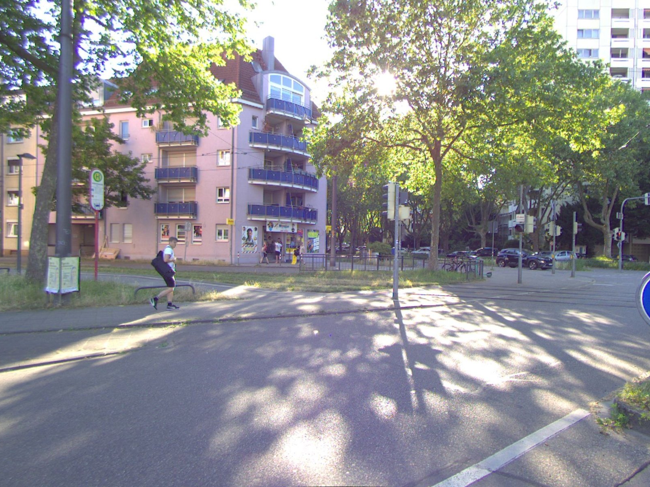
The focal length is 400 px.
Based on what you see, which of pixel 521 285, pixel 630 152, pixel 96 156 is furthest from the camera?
pixel 630 152

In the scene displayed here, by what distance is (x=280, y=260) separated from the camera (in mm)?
31799

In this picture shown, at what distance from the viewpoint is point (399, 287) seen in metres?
14.7

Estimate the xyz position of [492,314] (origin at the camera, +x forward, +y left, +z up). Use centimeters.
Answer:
(924, -396, -160)

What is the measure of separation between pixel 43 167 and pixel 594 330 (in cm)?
1502

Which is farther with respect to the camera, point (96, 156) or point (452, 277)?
point (96, 156)

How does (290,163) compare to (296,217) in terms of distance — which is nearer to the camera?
(296,217)

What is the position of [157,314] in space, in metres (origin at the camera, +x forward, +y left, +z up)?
(8.66, 3.55, -1.46)

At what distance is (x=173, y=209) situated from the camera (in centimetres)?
3179

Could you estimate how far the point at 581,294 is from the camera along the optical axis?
13.4m

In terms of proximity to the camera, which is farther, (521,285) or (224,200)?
(224,200)

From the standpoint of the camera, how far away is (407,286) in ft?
48.9

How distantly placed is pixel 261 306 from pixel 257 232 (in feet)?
75.0

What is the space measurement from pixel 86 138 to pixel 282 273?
858 inches

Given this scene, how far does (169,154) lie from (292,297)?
26.0 meters

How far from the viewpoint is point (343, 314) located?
9183mm

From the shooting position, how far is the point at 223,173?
102 ft

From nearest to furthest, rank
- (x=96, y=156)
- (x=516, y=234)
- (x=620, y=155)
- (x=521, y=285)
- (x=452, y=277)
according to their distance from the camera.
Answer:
(x=521, y=285) < (x=452, y=277) < (x=96, y=156) < (x=620, y=155) < (x=516, y=234)

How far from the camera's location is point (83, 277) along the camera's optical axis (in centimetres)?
1346

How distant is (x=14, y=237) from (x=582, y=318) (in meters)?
44.8

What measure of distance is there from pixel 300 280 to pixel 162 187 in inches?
852

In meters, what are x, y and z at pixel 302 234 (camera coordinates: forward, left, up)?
(35.18, 1.90, 0.77)

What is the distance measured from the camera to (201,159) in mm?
31690
